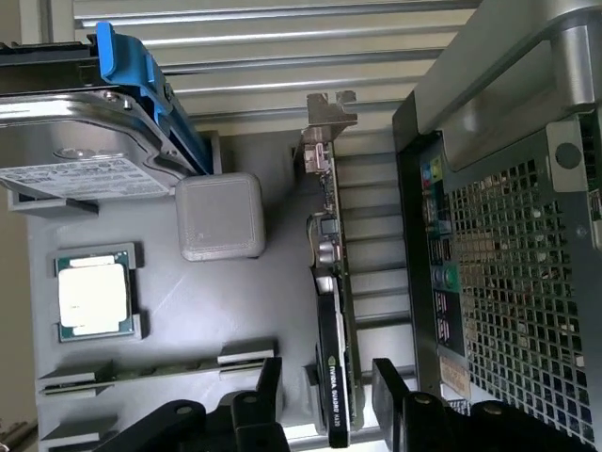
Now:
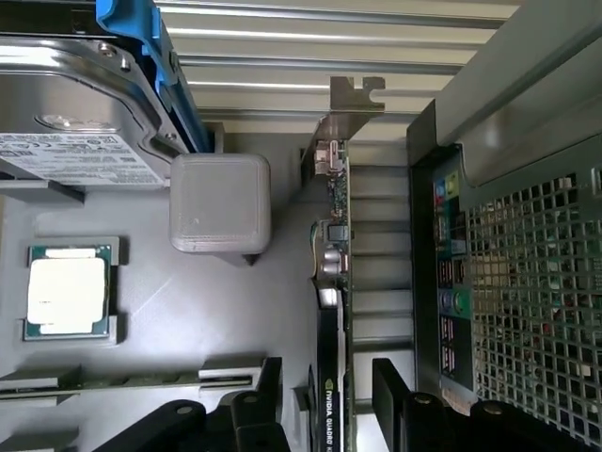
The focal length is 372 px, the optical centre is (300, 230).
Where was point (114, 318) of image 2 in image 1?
[137, 316]
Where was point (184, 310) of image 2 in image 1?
[199, 303]
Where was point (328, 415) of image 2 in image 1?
[333, 387]
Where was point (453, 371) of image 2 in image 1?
[448, 340]
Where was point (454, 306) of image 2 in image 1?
[445, 281]
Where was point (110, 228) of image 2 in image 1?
[125, 235]
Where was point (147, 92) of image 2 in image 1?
[148, 123]
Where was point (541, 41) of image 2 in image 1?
[496, 42]
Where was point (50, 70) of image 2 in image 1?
[65, 117]
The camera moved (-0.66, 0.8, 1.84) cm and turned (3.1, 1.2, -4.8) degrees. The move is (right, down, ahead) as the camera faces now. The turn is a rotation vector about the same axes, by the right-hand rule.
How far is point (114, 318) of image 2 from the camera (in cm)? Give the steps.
Same point in image 1: (137, 316)
Lens distortion: small
Corrected for the turn = (137, 316) rotated by (-3.1, -1.2, 4.8) degrees = (118, 324)
Parallax in y = 324 - 318 = 6 px, too small to triangulate
Estimated depth ≈ 21.7 cm
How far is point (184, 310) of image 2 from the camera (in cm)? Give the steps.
Same point in image 1: (199, 303)
Lens distortion: small
Corrected for the turn = (199, 303) rotated by (-3.1, -1.2, 4.8) degrees = (183, 315)
Parallax in y = 315 - 310 = 5 px, too small to triangulate
Estimated depth ≈ 23.4 cm
